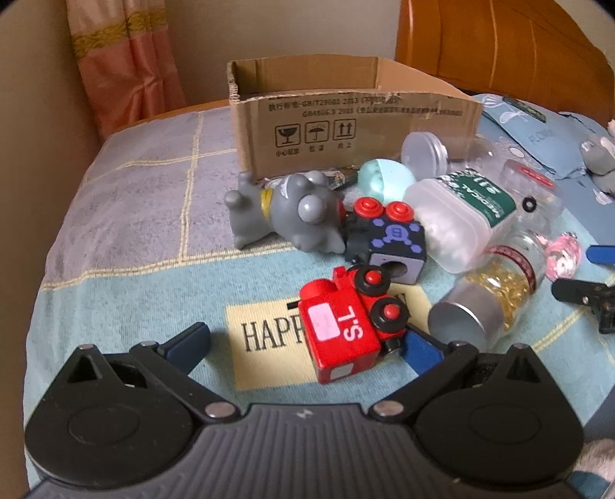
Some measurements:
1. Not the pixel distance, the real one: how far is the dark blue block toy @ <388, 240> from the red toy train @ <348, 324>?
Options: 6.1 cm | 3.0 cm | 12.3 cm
6.1 cm
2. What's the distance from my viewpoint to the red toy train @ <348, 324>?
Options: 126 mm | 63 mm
126 mm
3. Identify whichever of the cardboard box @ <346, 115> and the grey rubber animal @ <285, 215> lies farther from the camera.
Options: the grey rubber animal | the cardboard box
the cardboard box
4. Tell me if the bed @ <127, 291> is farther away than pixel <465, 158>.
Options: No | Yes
No
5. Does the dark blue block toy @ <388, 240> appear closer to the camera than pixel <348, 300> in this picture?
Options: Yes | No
No
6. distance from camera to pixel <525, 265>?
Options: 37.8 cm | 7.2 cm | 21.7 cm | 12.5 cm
12.5 cm
